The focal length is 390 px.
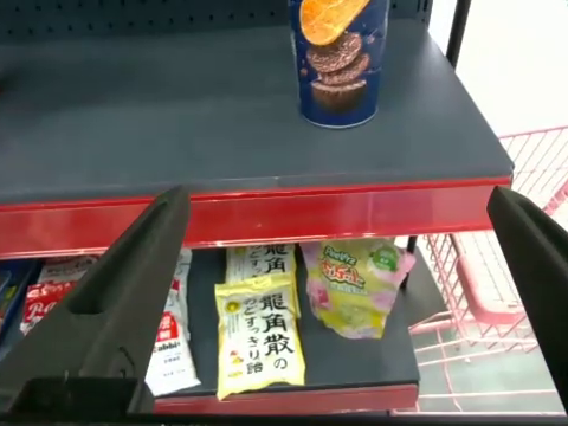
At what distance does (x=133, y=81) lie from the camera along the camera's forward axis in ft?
1.363

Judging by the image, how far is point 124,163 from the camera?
31.8 centimetres

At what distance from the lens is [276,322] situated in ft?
2.378

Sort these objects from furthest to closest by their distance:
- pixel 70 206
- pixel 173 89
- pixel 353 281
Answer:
pixel 353 281
pixel 173 89
pixel 70 206

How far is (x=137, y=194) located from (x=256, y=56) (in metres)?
0.232

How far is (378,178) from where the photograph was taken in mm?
300

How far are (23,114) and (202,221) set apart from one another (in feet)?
0.742

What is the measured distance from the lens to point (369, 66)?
313 mm

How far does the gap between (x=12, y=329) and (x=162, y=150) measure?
597 mm

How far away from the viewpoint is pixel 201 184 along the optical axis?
297 millimetres

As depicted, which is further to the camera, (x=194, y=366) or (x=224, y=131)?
(x=194, y=366)

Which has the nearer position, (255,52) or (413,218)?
(413,218)

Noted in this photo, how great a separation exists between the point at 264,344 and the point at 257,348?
14 millimetres

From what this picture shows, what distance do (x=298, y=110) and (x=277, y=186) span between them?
9.9cm

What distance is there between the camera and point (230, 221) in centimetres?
30.5

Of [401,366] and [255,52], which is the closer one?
[255,52]

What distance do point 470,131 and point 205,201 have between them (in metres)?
0.230

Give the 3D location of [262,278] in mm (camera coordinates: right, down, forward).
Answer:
(-42, 128, 757)

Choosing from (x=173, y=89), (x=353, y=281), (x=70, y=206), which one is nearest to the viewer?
(x=70, y=206)

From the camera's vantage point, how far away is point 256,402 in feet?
2.219

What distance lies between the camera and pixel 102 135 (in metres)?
0.349

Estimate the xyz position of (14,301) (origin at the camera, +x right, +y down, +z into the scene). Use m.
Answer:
(-0.489, 0.161, 0.730)

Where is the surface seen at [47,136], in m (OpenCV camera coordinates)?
(-0.208, -0.068, 0.353)
